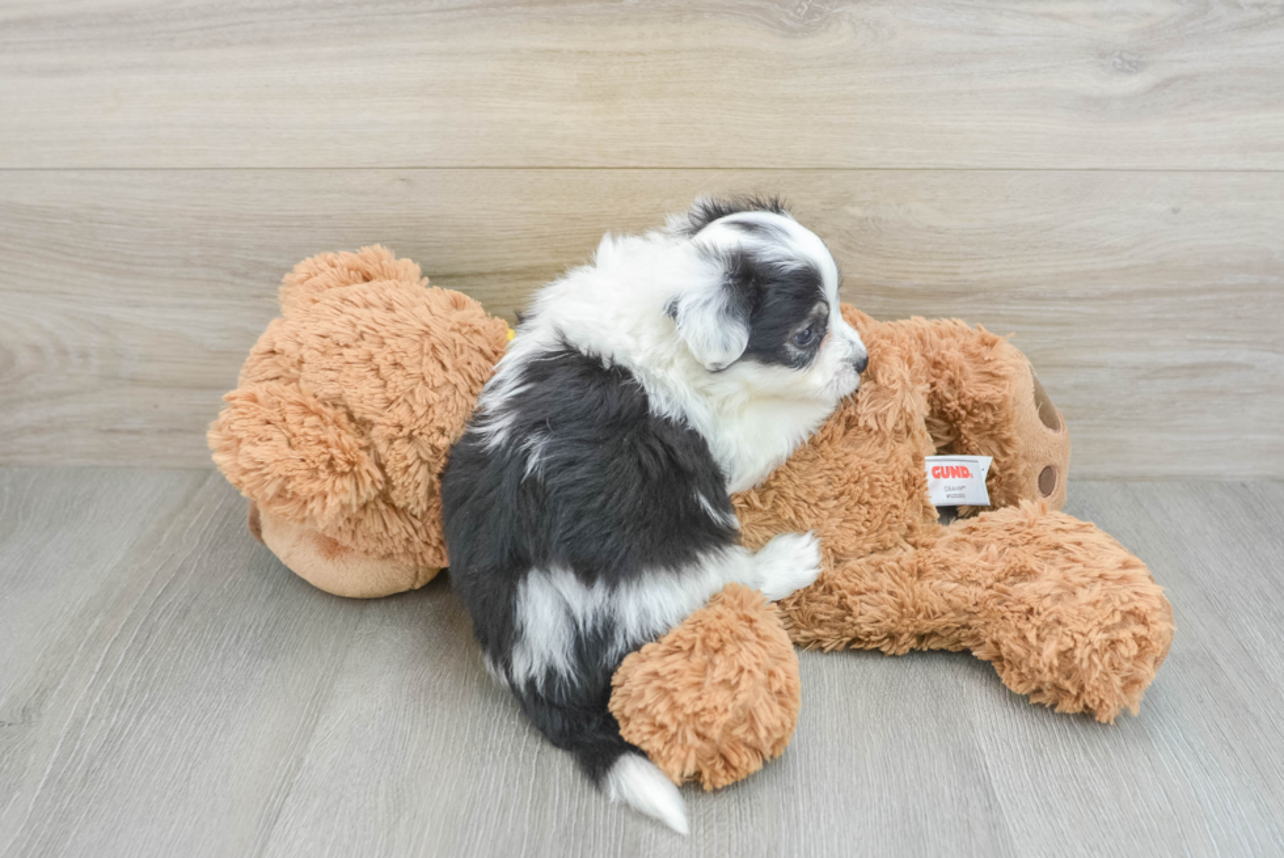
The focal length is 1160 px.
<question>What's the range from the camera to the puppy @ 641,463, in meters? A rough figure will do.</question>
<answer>0.49 meters</answer>
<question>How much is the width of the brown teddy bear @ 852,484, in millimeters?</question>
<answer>231 millimeters</answer>
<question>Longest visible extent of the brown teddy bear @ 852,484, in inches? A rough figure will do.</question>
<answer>18 inches</answer>
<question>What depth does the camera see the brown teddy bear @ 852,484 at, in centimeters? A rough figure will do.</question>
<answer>55 centimeters</answer>
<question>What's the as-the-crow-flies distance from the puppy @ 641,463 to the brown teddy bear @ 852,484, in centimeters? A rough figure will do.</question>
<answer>12 centimeters</answer>
